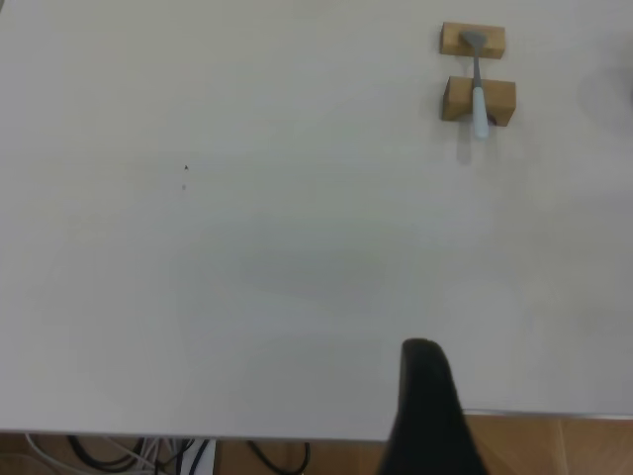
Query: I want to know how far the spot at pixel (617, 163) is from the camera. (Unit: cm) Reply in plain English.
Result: The z-distance from the camera to the spot at pixel (617, 163) is 56.1 cm.
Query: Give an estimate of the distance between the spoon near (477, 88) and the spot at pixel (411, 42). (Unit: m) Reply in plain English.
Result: The 3D distance between the spoon near (477, 88) and the spot at pixel (411, 42) comes to 0.108 m.
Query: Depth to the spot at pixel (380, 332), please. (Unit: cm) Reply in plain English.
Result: Seen from the camera, the spot at pixel (380, 332) lies at a depth of 49.2 cm.
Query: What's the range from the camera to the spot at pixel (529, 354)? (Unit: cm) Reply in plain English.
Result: The distance from the camera to the spot at pixel (529, 354) is 48.5 cm.
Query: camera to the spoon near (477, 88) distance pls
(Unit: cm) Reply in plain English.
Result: The spoon near (477, 88) is at a depth of 54.9 cm.
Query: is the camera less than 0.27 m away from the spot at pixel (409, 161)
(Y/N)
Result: N
